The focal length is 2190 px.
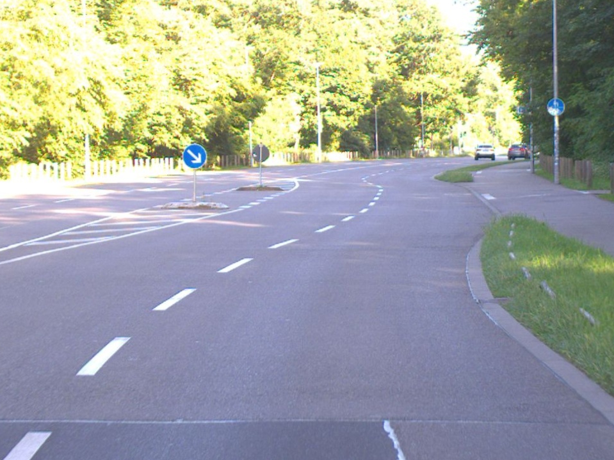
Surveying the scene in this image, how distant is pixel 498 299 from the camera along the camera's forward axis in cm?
2208

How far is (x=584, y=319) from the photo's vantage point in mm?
16723

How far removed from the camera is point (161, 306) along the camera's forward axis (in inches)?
821

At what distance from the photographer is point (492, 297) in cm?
2226

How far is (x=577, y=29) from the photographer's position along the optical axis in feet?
252

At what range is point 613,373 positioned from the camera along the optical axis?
47.6ft

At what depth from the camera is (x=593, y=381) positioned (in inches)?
570

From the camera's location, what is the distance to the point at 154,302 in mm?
21683

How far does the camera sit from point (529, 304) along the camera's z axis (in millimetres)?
20647
